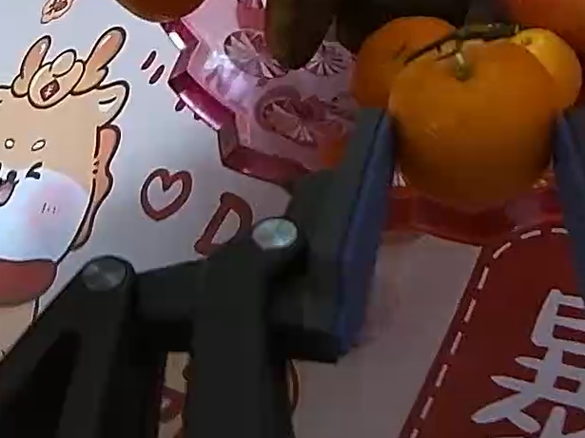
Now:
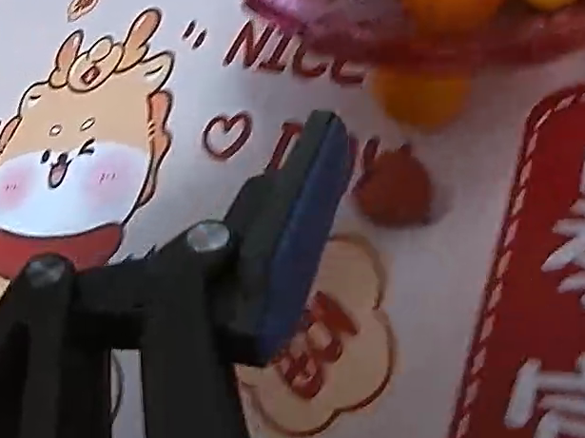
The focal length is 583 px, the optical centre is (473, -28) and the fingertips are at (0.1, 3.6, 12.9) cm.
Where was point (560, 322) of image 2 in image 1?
out of view
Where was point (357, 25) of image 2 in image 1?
[306, 103]
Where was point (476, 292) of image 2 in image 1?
[393, 428]
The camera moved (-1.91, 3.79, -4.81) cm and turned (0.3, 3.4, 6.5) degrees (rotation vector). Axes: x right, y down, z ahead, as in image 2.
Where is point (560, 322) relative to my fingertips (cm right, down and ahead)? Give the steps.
In image 1: out of view, so can't triangulate
Depth by eye ≈ 18.2 cm
Right of the camera ≈ 3.2 cm
Down from the camera ≈ 12.7 cm
From the fingertips = (right, down, depth) − fingertips = (3.2, 12.7, 18.2) − (0.1, 3.6, 12.9) = (3.1, 9.1, 5.3) cm
Between the fingers? no
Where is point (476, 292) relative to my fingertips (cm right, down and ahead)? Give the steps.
In image 1: (393, 428)
Lens distortion: too large to triangulate
Depth by eye ≈ 19.7 cm
Right of the camera ≈ 0.1 cm
Down from the camera ≈ 12.1 cm
From the fingertips = (right, down, depth) − fingertips = (0.1, 12.1, 19.7) − (0.1, 3.6, 12.9) = (0.0, 8.5, 6.8) cm
Between the fingers? no
